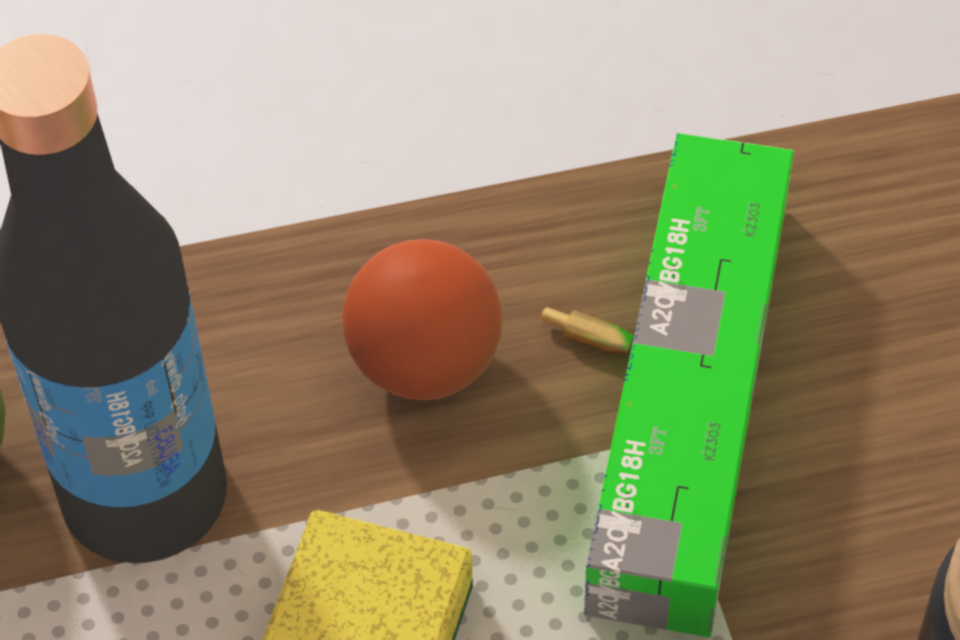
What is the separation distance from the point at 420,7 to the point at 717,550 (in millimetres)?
1314

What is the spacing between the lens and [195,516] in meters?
0.851

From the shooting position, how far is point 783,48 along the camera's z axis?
2.047m

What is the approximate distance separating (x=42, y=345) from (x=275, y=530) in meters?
0.149

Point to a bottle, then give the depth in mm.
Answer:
(100, 321), 741 mm

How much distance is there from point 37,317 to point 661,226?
0.253m

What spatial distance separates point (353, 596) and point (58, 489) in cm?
10.9

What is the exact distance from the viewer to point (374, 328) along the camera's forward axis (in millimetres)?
858

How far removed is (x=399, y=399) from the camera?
0.897m

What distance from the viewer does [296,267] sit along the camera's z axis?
0.931 m

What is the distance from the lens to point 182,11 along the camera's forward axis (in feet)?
6.827

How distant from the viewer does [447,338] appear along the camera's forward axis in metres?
0.855

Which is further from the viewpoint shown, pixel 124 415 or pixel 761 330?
pixel 761 330

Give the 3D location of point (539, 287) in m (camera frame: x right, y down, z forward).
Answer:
(0.022, -0.012, 0.924)

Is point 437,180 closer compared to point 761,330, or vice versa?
point 761,330

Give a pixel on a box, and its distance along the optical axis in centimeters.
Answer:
(689, 388), 85.3 centimeters

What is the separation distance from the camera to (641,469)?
32.89 inches

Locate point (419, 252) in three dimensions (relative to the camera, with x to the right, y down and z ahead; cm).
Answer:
(-2.1, -2.4, 86.6)
